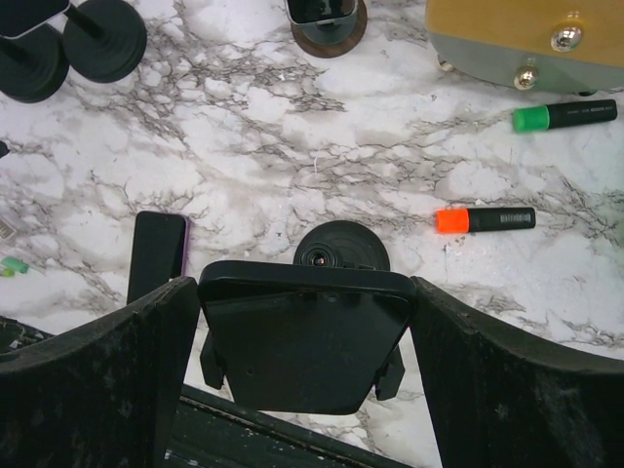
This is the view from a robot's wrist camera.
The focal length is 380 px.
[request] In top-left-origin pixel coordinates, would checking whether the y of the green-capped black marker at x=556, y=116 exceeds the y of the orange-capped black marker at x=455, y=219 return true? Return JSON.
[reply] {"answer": "no"}
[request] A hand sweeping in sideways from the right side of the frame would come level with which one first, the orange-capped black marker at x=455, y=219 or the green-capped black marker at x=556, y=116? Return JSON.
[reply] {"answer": "the green-capped black marker"}
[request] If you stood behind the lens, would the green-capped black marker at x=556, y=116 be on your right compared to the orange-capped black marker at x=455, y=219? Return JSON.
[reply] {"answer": "yes"}
